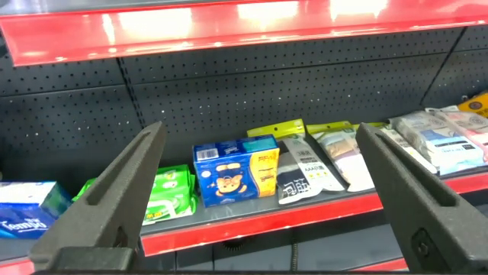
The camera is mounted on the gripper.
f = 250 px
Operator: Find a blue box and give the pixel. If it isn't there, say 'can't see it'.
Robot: x=234, y=169
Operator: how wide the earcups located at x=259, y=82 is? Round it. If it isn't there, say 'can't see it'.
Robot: can't see it
